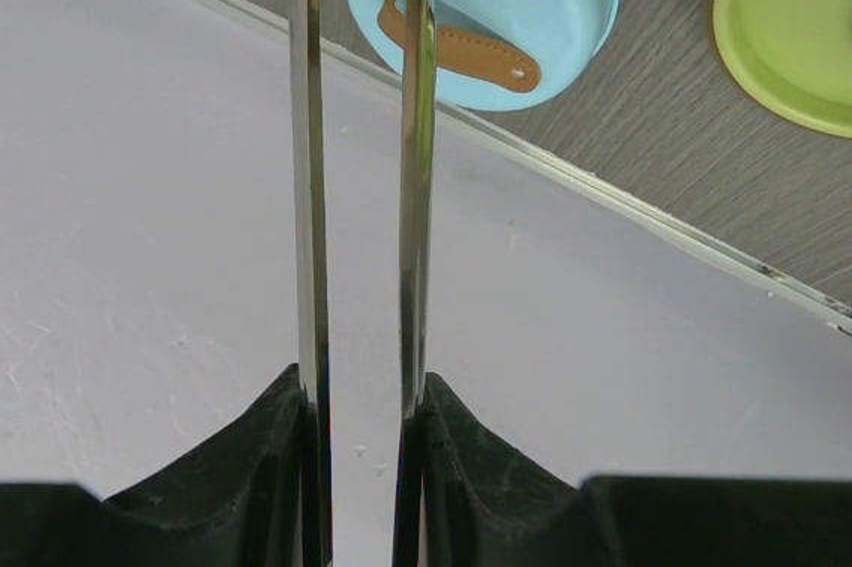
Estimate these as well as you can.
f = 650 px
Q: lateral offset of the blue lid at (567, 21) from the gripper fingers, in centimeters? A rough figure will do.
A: 7cm to the right
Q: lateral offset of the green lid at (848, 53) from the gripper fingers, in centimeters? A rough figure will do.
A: 15cm to the right
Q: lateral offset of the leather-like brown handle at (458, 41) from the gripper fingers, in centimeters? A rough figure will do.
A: 4cm to the right
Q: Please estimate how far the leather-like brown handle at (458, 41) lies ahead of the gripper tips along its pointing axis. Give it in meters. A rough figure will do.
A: 0.15m
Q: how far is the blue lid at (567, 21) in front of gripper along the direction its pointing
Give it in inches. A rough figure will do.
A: 6in
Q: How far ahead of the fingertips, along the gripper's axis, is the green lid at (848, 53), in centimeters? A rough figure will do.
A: 11cm
